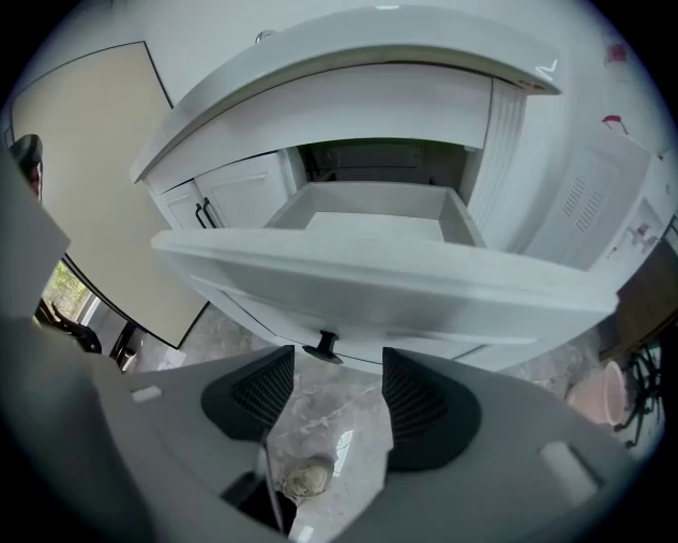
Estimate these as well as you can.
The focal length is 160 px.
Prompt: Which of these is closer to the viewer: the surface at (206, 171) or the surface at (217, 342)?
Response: The surface at (206, 171).

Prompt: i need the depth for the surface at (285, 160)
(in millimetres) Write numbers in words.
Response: Two hundred twenty-four millimetres.

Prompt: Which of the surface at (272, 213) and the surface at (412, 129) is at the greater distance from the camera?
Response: The surface at (272, 213).

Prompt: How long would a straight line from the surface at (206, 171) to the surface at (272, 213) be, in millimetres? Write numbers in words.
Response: One hundred eighty-five millimetres.

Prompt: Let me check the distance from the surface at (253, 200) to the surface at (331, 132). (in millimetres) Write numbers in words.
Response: Two hundred seven millimetres.

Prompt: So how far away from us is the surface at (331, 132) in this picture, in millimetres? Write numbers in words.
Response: One hundred seventy millimetres.

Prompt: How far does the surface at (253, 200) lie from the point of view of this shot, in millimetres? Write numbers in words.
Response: Two hundred ninety millimetres.

